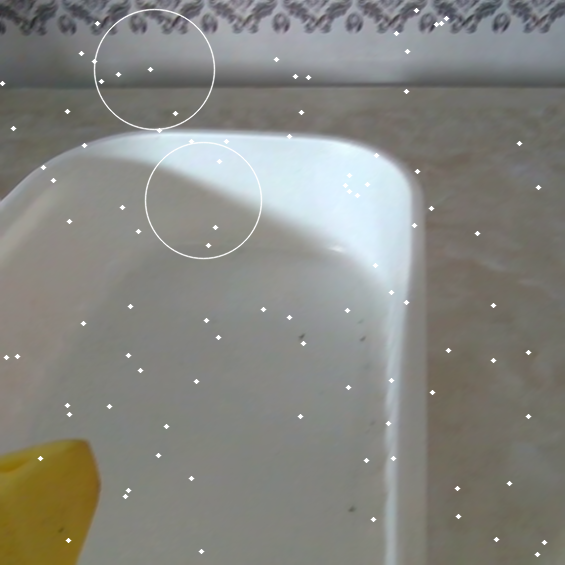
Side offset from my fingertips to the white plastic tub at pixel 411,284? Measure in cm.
right 2.1 cm
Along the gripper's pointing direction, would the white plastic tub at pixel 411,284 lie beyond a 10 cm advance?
no
